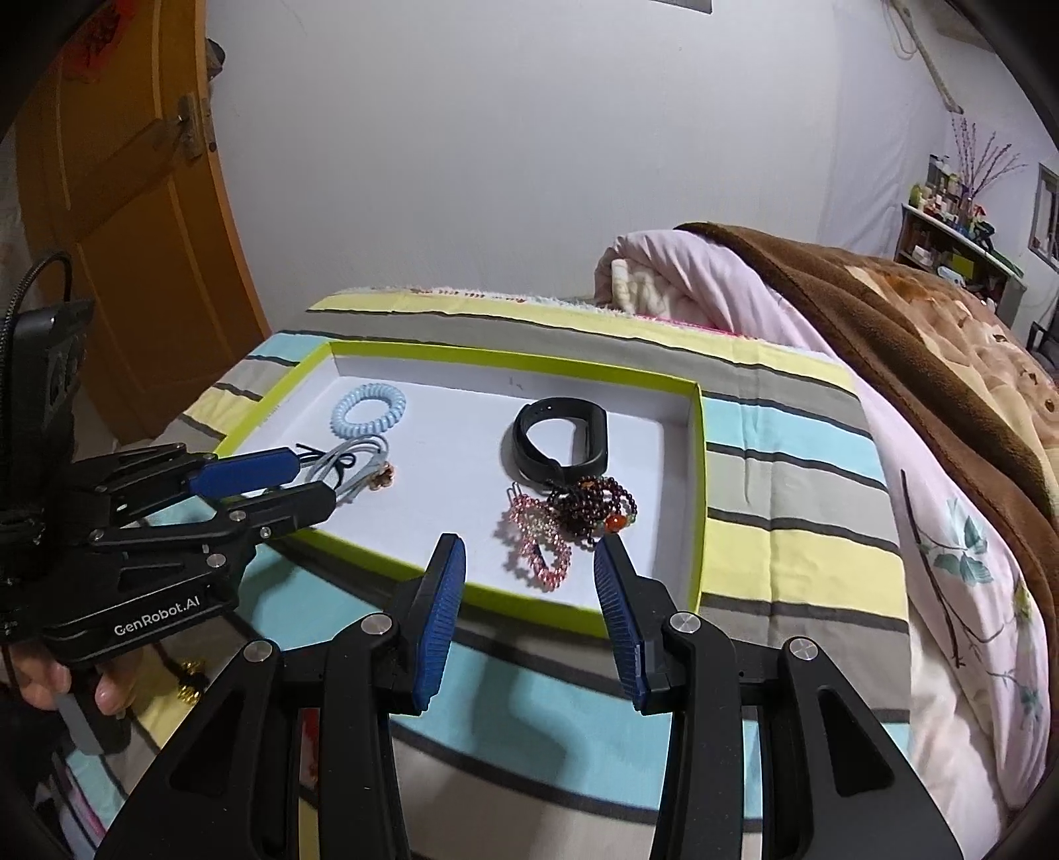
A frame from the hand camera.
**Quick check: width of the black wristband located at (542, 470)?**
5.1 cm or so.

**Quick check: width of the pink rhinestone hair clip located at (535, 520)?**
2.1 cm or so.

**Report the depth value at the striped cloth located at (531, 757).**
Its depth is about 12.4 cm.

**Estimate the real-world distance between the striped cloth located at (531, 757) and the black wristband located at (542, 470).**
About 13.9 cm, straight-line.

